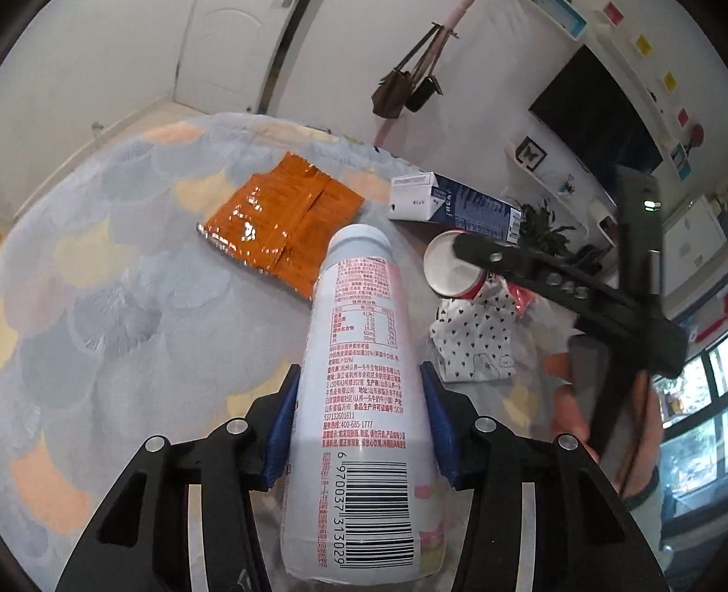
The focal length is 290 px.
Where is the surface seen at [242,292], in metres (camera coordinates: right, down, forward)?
(-0.065, -0.002, 0.146)

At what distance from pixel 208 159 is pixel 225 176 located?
0.025 m

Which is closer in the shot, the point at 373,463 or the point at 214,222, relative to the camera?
the point at 373,463

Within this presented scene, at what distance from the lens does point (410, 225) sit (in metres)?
0.243

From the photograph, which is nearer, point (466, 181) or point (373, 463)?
point (373, 463)

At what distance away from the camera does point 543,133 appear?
1262 millimetres

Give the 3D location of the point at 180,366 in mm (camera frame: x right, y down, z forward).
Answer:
(-86, 33, 112)

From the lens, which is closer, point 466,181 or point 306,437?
point 306,437

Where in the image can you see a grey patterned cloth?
(106, 317)

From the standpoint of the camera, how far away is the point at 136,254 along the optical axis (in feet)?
0.399

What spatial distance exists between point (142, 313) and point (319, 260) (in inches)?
4.21

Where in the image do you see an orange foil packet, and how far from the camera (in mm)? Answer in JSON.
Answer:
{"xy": [279, 224], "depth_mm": 168}

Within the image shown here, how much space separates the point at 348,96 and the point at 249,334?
163.6 cm

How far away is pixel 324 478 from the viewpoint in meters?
0.068

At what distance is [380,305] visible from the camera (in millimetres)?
119

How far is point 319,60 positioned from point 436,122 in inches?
29.28

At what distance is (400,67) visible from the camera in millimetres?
1013

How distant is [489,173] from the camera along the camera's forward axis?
1.579 metres

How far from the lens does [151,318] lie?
0.374 feet
